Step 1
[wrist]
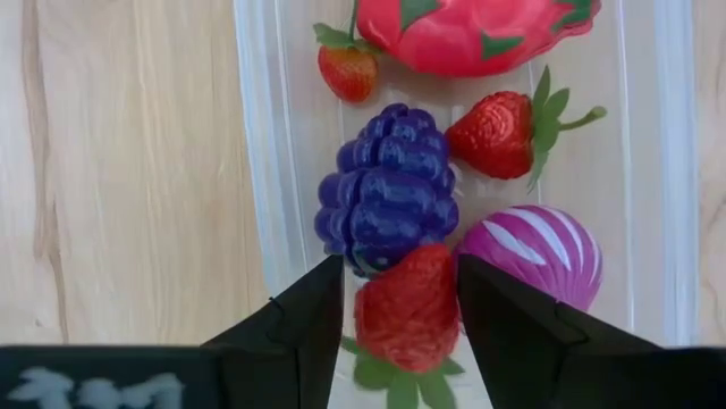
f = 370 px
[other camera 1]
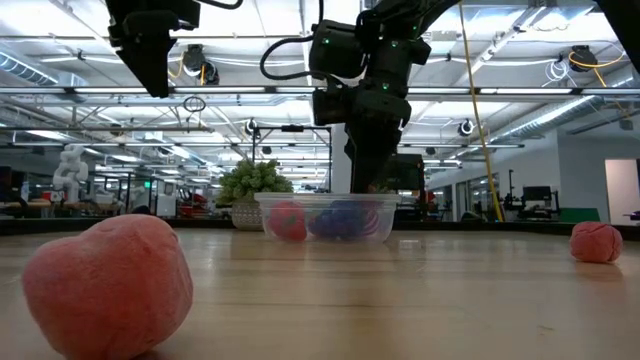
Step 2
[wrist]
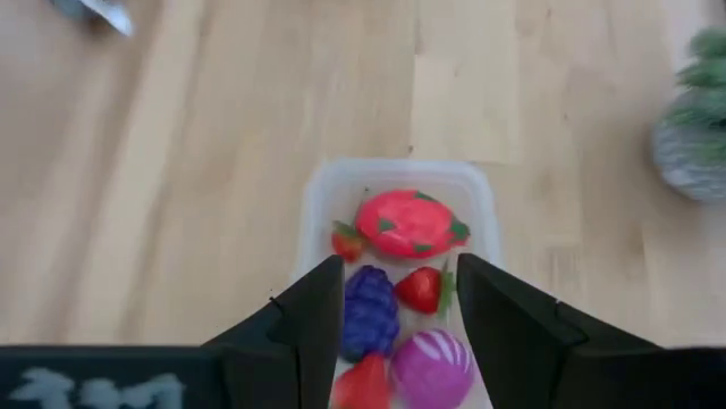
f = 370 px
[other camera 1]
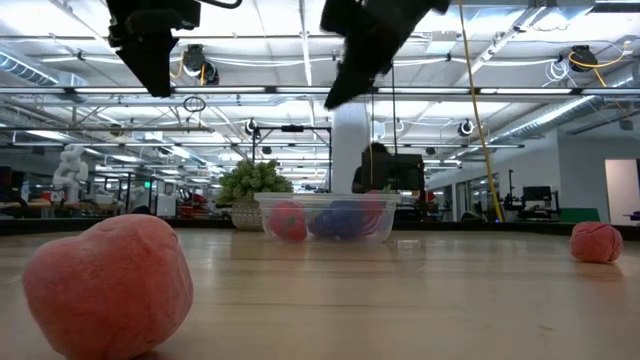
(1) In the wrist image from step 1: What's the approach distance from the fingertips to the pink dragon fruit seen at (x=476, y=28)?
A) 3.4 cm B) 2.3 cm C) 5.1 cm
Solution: B)
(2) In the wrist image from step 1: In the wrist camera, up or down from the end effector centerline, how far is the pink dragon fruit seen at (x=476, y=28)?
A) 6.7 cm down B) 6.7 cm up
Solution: B)
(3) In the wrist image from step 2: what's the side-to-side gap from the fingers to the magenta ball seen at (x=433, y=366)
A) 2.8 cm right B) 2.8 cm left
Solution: A)
